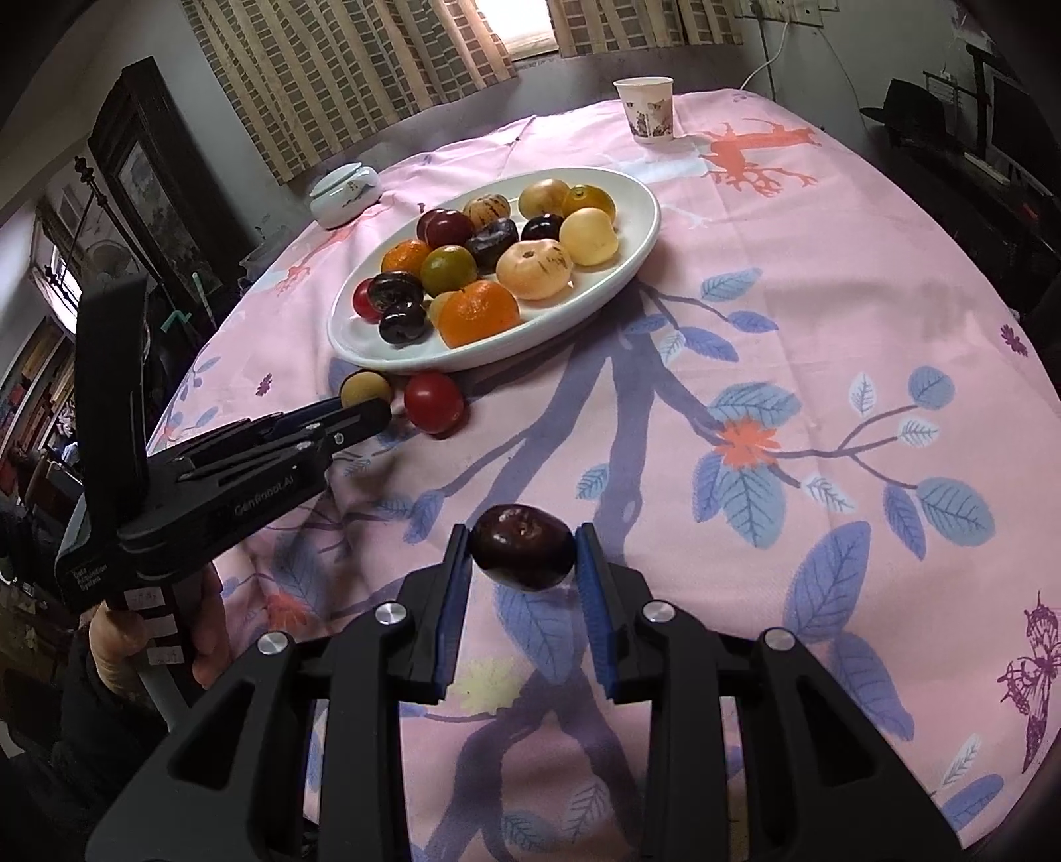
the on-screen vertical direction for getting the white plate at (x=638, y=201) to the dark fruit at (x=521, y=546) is down
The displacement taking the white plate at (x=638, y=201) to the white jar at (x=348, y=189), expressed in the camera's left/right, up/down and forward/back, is 15 inches to the left, 10 inches up and 12 inches forward.
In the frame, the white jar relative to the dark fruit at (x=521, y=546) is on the left.
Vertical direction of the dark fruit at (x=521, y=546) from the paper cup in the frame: down
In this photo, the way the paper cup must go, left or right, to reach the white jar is left.
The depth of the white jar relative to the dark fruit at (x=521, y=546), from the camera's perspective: farther.
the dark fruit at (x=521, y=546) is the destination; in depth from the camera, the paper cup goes closer
